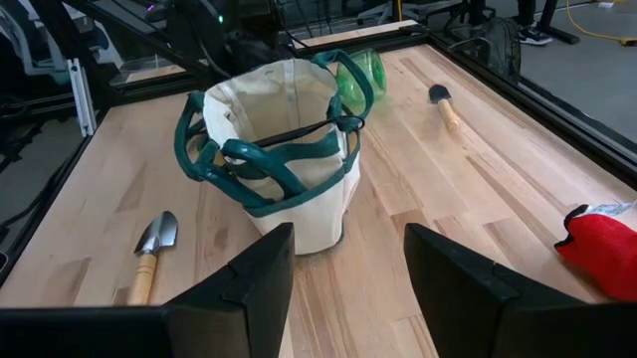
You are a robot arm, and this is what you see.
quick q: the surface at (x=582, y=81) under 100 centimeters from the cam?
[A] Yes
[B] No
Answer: B
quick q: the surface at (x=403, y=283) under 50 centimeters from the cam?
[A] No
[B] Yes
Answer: B
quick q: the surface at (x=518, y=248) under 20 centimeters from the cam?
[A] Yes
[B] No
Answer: B
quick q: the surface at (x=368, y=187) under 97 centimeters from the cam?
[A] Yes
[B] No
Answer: A
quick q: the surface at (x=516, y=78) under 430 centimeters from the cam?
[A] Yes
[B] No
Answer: A
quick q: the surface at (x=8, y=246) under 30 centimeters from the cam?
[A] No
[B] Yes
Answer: A
